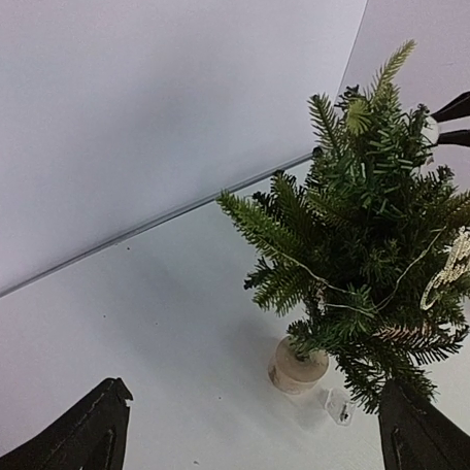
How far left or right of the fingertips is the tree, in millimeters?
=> The side offset from the fingertips to the tree works out to 63 mm to the right.
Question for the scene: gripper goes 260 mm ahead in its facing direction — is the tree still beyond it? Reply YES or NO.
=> NO
